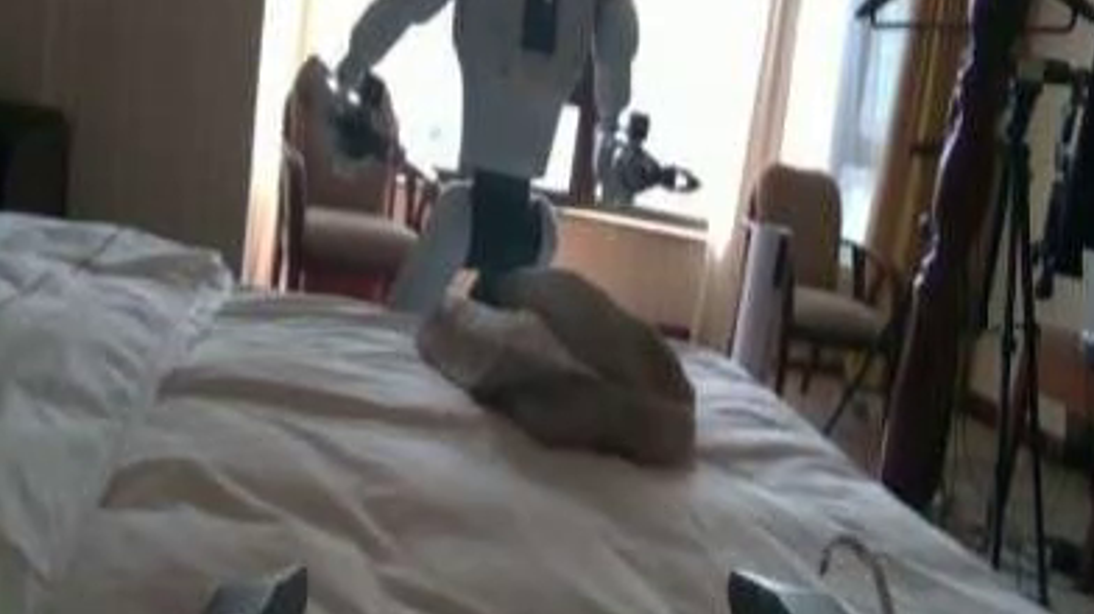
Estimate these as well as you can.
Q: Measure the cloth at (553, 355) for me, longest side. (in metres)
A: 0.40 m
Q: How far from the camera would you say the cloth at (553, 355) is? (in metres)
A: 1.34 m
